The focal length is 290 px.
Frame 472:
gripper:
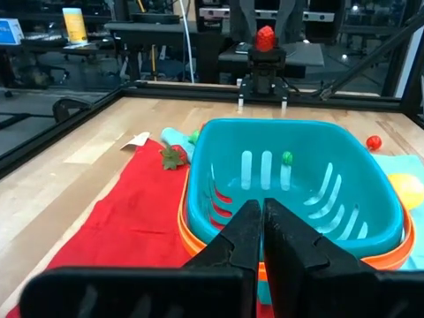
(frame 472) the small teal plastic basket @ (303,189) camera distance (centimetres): 36.3
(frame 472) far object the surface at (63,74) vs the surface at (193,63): surface at (63,74)
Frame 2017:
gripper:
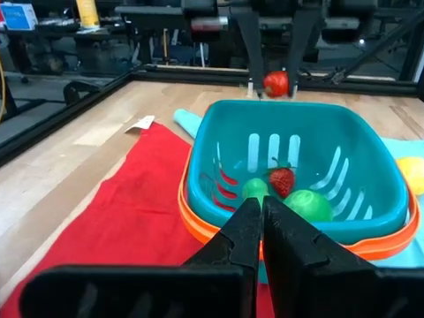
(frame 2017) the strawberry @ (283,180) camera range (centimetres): 32.4
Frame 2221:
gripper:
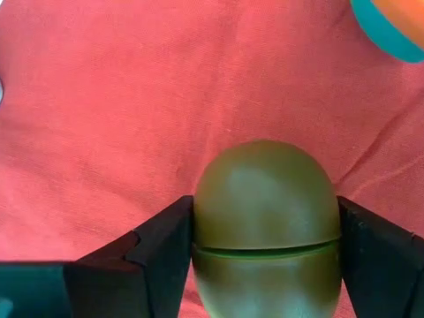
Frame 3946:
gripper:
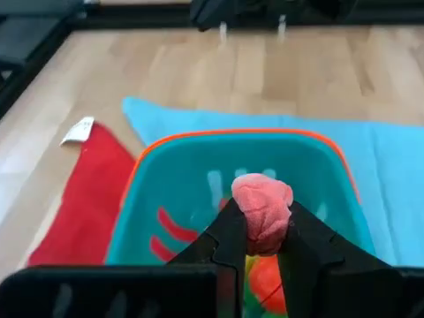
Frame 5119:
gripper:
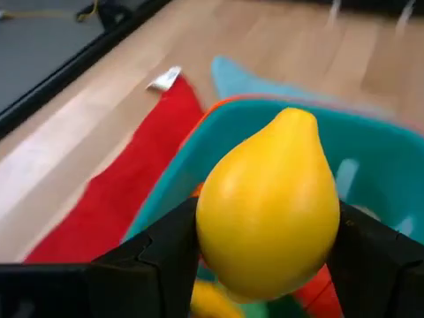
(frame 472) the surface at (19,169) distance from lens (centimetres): 42.4
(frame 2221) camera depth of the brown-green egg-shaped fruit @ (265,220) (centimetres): 7.8
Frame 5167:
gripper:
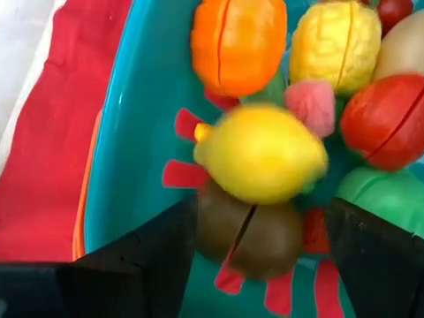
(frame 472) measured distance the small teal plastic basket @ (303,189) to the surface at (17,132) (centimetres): 281.8
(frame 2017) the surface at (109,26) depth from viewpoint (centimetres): 194.5
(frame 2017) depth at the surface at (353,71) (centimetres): 67.1
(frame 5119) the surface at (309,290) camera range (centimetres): 16.4
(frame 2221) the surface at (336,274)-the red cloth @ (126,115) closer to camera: surface at (336,274)
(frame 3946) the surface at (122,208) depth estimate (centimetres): 20.5
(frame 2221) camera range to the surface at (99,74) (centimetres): 12.5
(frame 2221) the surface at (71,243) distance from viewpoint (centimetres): 12.5
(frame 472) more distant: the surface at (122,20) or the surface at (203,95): surface at (122,20)
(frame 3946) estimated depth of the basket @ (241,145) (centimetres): 25.0
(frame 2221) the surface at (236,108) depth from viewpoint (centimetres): 11.8
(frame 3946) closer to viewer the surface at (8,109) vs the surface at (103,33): surface at (8,109)
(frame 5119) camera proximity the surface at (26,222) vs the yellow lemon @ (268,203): yellow lemon @ (268,203)
